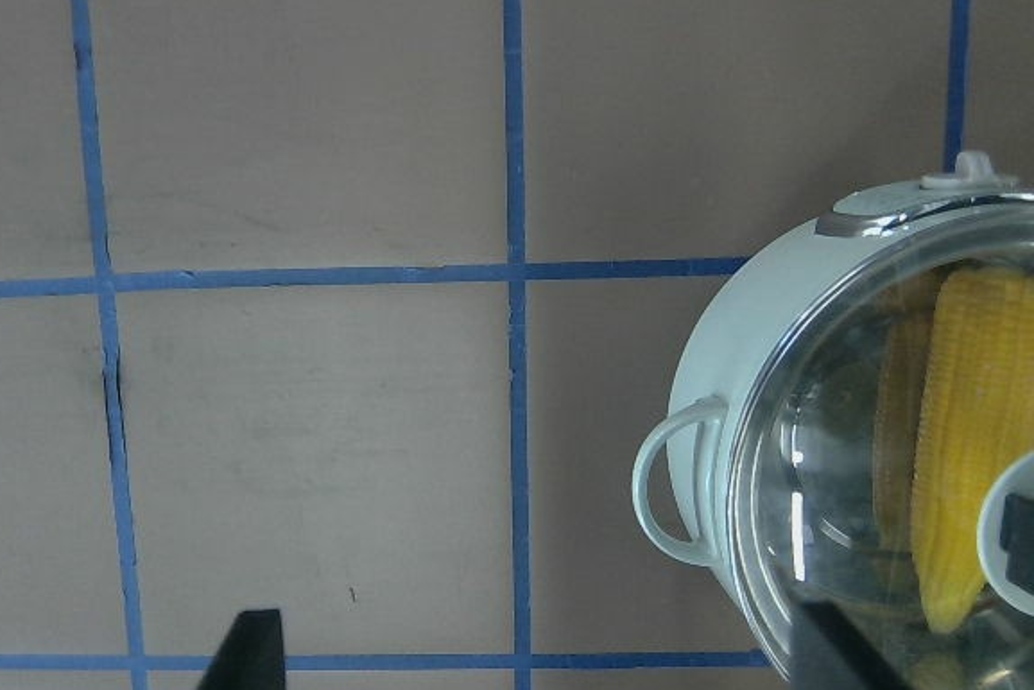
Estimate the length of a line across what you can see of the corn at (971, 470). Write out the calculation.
True size ≈ 18.1 cm
Edges: (950, 632), (998, 267)
Size in pixels = √((998 - 950)² + (632 - 267)²) = 368 px
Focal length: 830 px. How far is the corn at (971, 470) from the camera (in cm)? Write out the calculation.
Distance = focal length × true size / size in pixels = 830 × 18.1 / 368 = 40.8 cm
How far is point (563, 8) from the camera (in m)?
0.452
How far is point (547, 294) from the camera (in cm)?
47.5
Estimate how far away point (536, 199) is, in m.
0.468
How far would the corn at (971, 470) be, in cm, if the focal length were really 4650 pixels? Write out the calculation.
Distance = focal length × true size / size in pixels = 4650 × 18.1 / 368 = 228.7 cm
